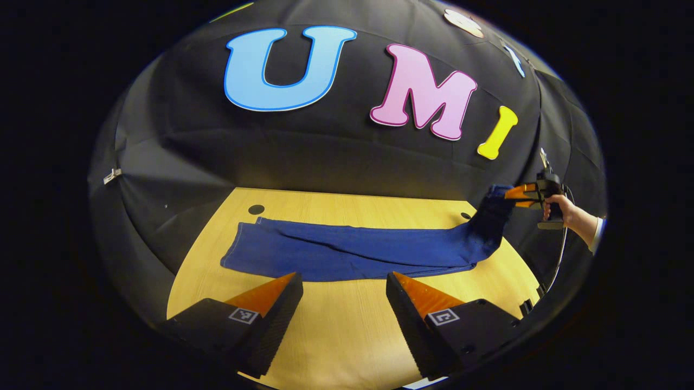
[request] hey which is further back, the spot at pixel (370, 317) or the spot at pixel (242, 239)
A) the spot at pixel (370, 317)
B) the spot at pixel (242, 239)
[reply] B) the spot at pixel (242, 239)
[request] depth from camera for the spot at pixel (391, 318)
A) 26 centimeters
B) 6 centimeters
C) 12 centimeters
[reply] A) 26 centimeters
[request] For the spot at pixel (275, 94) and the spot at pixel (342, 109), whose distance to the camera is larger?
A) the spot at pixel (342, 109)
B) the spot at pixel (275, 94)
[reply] A) the spot at pixel (342, 109)
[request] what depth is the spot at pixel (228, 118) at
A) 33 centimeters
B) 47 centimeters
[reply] A) 33 centimeters
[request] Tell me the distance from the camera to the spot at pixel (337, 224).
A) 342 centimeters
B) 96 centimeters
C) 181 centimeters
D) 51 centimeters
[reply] D) 51 centimeters
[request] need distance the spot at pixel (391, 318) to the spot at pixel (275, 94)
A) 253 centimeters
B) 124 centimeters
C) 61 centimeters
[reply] C) 61 centimeters
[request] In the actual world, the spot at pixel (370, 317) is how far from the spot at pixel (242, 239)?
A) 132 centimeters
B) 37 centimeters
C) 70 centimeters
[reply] B) 37 centimeters
